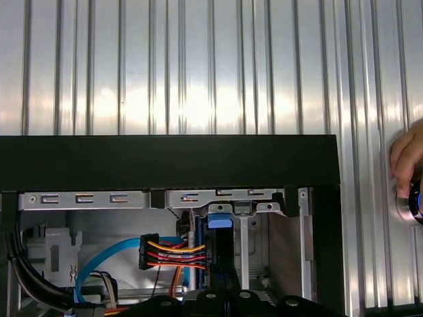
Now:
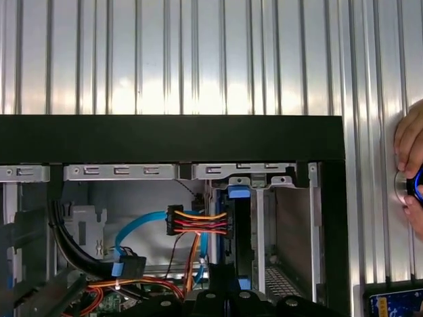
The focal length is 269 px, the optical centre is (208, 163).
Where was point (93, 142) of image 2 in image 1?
[51, 167]
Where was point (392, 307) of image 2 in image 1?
out of view
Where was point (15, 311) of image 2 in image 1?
out of view
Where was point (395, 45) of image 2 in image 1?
[395, 52]
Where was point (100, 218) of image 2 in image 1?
[75, 242]
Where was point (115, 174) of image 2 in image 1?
[77, 203]
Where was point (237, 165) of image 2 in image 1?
[217, 192]
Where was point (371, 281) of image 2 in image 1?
[372, 305]
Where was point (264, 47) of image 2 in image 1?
[257, 54]
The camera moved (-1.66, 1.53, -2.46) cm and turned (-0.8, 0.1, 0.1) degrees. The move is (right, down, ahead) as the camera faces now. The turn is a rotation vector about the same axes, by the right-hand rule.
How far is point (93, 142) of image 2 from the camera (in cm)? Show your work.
Match in image 1: (51, 167)
Lens distortion: small
With the camera's turn undone = (51, 167) rotated by (0.8, -0.1, -0.1) degrees = (50, 164)
Shift in x = 50 − 93 = -43 px
Pixels from centre = 50 − 208 = -158 px
Depth = (focal length × move right − pixels from centre × move ahead) ÷ shift = (269 × (-1.66) − (-158) × (-2.46)) ÷ (-43) = (-446.54 − 388.68) ÷ (-43) = -835.22 ÷ (-43) = 19.4 cm
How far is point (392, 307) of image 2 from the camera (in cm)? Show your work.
Match in image 1: out of view, so can't triangulate
Depth ≈ 37.4 cm
